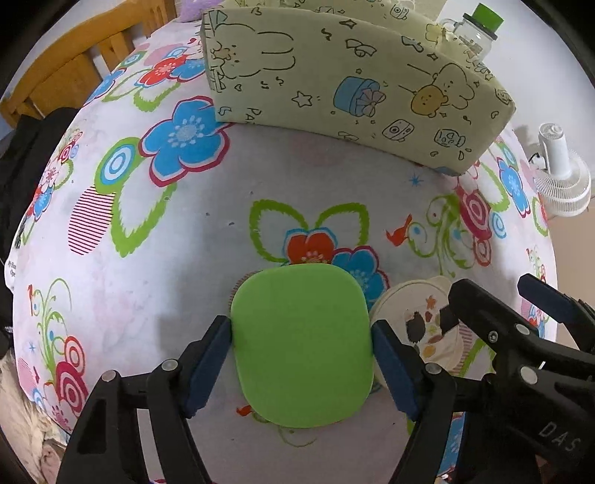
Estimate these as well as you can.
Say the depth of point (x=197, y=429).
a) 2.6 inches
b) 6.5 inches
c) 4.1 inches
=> c)
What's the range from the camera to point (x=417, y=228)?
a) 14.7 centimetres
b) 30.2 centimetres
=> a)
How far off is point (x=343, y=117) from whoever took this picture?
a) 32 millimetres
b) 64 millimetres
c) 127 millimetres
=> c)
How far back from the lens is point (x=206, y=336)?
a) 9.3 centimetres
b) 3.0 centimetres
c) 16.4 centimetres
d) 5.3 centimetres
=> a)
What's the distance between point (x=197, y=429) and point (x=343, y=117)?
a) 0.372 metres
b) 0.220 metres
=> b)
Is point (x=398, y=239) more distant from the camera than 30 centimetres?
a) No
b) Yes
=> a)
